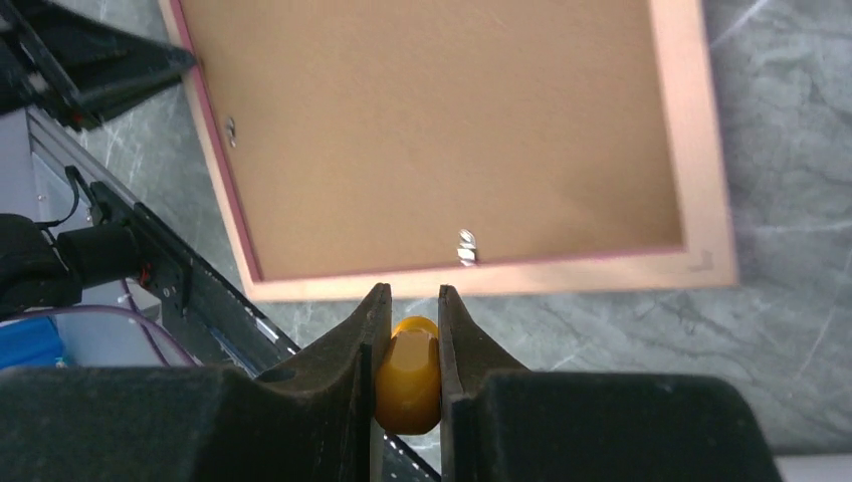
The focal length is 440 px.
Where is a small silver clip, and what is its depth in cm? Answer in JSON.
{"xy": [465, 250], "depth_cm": 24.6}
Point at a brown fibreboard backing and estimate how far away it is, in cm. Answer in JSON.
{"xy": [439, 117], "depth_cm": 23.5}
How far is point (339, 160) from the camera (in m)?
0.284
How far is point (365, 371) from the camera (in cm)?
8.0
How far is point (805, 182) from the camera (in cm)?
16.1
